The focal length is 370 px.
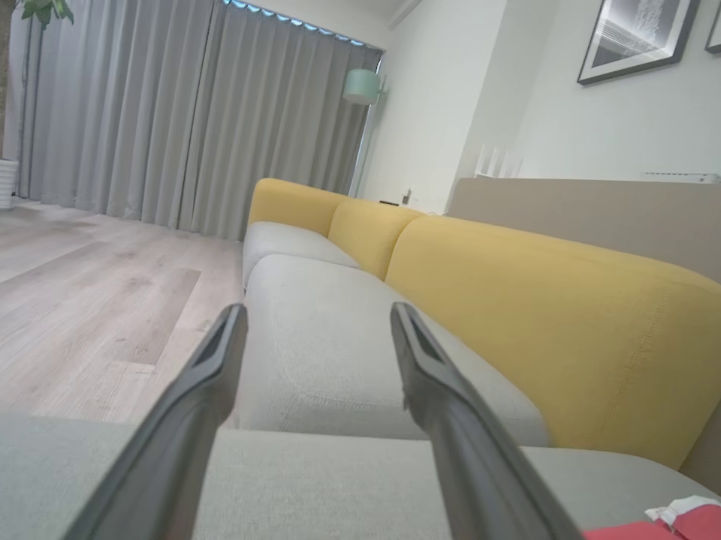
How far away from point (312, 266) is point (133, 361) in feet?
2.302

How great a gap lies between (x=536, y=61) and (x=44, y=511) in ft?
7.657

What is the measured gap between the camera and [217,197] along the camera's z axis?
3.360m

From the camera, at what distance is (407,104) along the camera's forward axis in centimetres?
272.9

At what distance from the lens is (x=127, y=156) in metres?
3.045

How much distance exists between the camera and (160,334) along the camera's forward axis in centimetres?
127.5

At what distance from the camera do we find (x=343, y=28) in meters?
3.347

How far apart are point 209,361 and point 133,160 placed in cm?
372.1

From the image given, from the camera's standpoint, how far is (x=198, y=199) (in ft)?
10.851

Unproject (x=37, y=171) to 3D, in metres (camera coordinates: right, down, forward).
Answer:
(-2.787, -0.869, 2.835)

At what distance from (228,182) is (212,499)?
3429 millimetres

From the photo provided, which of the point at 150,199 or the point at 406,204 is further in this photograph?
the point at 150,199

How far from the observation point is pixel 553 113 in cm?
178.2

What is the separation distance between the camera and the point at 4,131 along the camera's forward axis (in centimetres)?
233.4

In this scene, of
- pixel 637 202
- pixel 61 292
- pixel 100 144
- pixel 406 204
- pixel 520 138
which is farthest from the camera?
pixel 100 144

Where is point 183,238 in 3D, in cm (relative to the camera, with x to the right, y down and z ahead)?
(-148.8, -27.3, 295.1)

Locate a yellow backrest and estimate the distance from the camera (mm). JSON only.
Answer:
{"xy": [549, 300], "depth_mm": 877}

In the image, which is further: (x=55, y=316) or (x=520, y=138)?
(x=520, y=138)
